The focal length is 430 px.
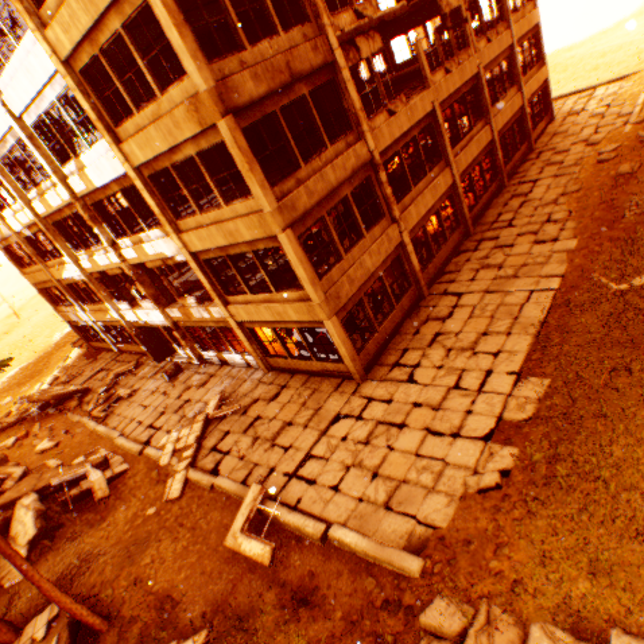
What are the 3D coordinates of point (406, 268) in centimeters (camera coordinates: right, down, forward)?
(329, -198, 1664)

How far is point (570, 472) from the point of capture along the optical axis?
27.7 ft

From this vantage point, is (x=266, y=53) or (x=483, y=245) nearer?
(x=266, y=53)

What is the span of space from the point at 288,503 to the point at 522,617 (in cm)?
656

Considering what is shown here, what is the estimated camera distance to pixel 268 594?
9663 mm

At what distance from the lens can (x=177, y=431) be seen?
666 inches

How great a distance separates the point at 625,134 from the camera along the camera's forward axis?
21314 millimetres

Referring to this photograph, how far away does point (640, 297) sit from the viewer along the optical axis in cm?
1181

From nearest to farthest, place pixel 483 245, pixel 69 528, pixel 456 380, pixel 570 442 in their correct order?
1. pixel 570 442
2. pixel 456 380
3. pixel 69 528
4. pixel 483 245

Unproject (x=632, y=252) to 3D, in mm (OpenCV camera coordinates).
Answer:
(9696, -2121, 13119)

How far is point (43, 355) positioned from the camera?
38716 mm

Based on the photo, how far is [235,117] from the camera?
11203 mm

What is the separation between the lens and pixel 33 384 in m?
35.8

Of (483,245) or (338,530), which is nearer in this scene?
(338,530)

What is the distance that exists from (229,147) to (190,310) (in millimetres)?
8848

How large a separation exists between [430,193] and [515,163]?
10.0m

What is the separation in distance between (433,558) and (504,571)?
1.61 m

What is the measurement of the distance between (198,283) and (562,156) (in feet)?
65.8

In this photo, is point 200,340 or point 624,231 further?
point 200,340

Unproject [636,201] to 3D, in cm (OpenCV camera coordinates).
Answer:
(1145, -432, 1543)

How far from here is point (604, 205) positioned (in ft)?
55.2

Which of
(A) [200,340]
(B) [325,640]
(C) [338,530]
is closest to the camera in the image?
(B) [325,640]

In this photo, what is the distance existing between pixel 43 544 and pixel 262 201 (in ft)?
43.7
